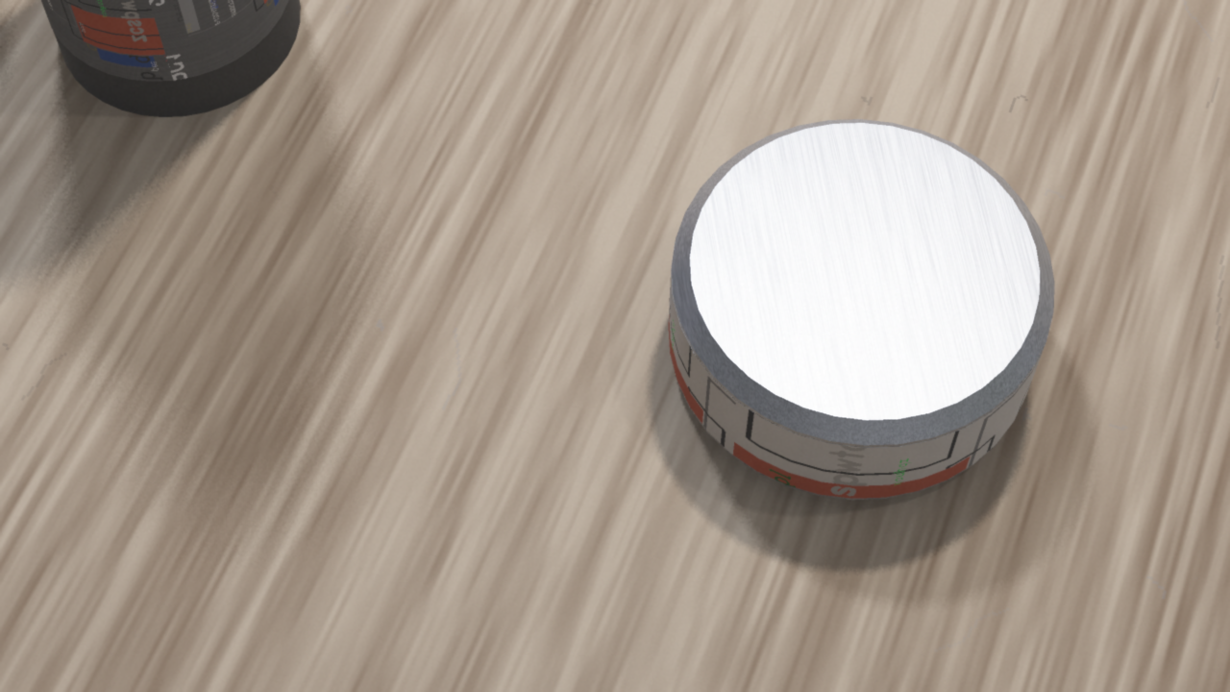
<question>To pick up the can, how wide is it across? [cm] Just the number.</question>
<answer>8</answer>
